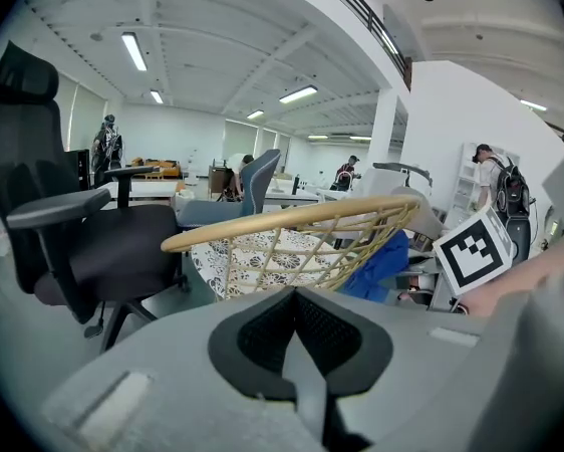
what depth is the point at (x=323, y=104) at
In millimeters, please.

3114 millimeters

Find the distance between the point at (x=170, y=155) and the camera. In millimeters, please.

4359 millimeters

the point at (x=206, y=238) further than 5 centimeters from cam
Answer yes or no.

yes

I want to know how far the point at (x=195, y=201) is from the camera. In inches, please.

37.4 inches

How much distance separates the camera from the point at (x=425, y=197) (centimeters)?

73.9 centimeters

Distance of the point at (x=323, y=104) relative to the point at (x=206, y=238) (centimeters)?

444.7 centimeters

